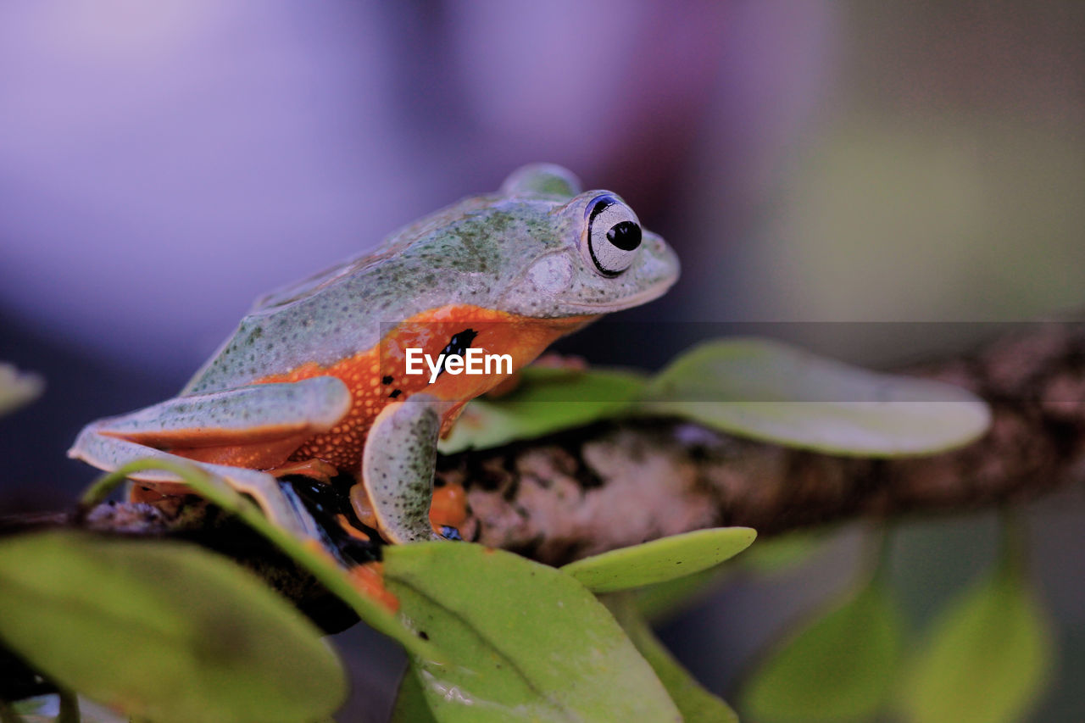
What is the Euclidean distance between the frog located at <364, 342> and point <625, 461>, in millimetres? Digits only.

35

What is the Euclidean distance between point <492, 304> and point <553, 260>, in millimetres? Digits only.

9

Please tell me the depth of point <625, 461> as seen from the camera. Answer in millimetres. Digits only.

120

